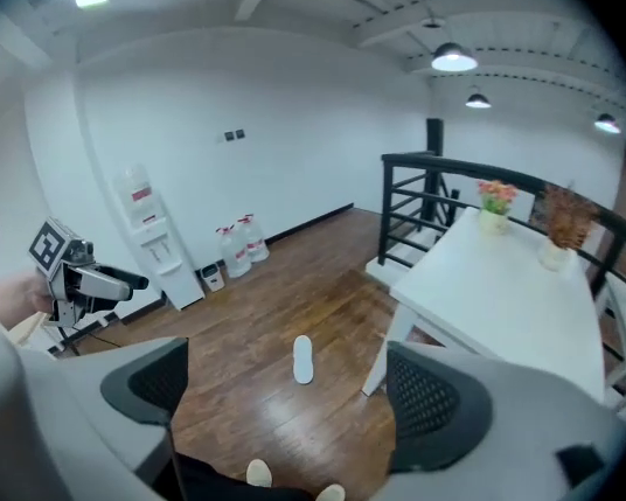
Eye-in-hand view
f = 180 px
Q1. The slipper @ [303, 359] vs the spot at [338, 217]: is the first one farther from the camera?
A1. No

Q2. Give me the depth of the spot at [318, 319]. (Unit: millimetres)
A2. 1281

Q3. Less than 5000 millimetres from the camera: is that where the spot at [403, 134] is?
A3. Yes

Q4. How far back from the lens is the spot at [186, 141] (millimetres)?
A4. 1361

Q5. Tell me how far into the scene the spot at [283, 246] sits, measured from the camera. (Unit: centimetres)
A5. 230.8

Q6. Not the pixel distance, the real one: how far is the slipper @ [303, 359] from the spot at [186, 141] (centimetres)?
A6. 220.7

